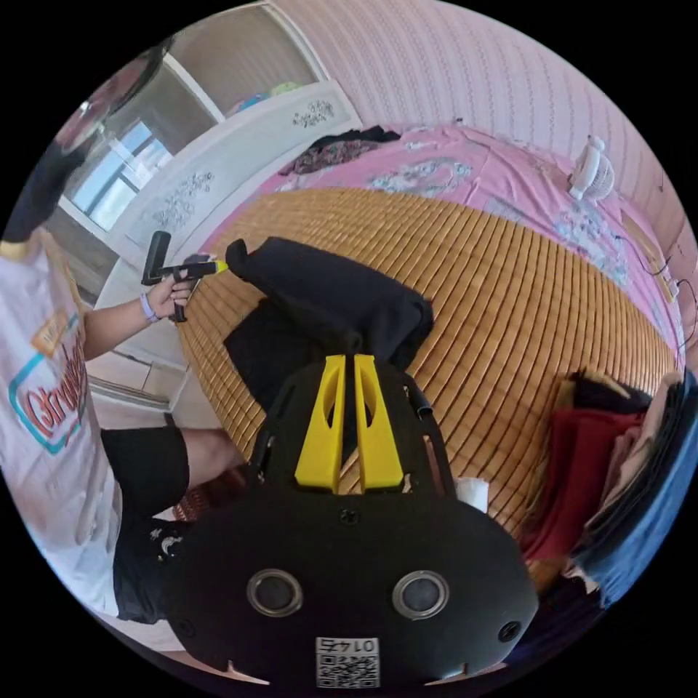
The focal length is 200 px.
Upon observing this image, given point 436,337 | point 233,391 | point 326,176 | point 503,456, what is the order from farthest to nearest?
1. point 326,176
2. point 233,391
3. point 436,337
4. point 503,456

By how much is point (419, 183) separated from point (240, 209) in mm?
1072

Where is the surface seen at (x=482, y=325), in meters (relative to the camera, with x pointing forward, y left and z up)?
(0.322, -0.241, 0.055)

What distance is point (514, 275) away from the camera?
326 millimetres

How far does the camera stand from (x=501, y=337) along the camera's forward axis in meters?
0.304

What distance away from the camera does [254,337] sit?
48.2 centimetres

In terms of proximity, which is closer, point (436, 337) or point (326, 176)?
point (436, 337)

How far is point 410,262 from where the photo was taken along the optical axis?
420 mm

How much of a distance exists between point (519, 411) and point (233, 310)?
2.484 ft

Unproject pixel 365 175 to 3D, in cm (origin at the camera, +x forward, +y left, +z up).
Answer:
(65.0, -6.3, 75.0)

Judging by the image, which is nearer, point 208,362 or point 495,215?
point 495,215

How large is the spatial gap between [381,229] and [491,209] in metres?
0.335

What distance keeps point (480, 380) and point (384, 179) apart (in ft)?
2.572

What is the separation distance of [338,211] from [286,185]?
0.651 m

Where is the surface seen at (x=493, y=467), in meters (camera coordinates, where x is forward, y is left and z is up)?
(0.243, -0.225, -0.175)

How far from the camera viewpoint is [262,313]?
50.3cm

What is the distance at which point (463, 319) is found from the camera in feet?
1.106

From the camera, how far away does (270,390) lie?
415mm

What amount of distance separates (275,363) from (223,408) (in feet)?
0.668

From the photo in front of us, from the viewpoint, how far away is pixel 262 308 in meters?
0.511

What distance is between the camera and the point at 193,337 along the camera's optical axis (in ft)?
2.014

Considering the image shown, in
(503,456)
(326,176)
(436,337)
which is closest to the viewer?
(503,456)
